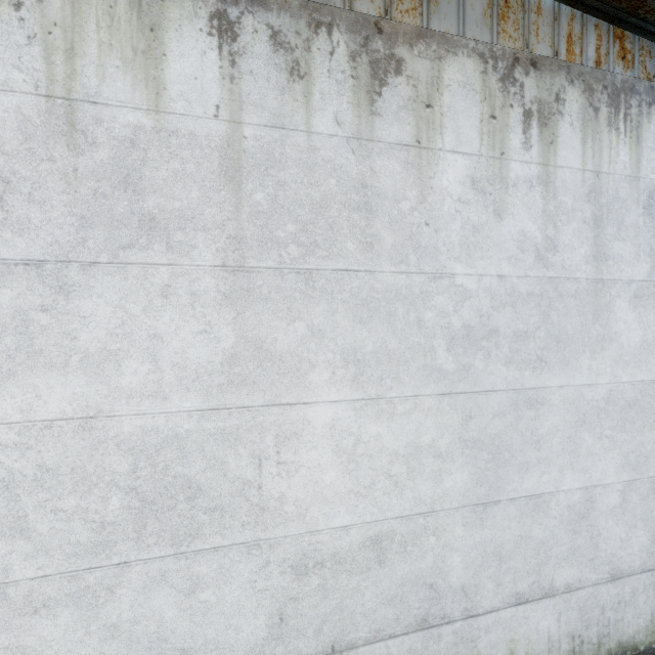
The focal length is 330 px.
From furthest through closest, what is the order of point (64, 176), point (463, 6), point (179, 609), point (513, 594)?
point (513, 594) > point (463, 6) > point (179, 609) > point (64, 176)

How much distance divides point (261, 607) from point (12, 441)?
9.03 ft

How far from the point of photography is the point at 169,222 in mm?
3014

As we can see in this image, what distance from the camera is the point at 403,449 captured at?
362 centimetres

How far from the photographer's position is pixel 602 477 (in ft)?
14.2

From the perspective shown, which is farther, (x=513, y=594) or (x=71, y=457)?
(x=513, y=594)

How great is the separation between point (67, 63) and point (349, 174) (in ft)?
8.59

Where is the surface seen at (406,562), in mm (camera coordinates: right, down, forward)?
(885, 2619, 3652)

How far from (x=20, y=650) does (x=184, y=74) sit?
5250 millimetres

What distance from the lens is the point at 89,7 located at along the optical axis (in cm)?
283

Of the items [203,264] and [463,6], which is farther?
[463,6]

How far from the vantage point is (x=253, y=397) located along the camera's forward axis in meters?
3.22

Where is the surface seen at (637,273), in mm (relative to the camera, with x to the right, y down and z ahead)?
(4180, -725, 4422)

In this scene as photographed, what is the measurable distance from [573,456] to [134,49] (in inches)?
257

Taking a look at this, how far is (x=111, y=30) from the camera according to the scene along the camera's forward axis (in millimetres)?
2877

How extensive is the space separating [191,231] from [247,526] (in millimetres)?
2898

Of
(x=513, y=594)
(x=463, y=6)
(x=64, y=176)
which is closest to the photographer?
(x=64, y=176)

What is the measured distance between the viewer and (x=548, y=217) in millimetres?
4051

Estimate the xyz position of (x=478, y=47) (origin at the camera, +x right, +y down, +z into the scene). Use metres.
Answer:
(1.74, -3.23, 3.78)

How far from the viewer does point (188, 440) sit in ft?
10.1

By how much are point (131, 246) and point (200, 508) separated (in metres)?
2.52

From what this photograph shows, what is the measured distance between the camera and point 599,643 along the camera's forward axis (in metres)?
4.36

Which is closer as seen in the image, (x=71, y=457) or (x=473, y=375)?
(x=71, y=457)
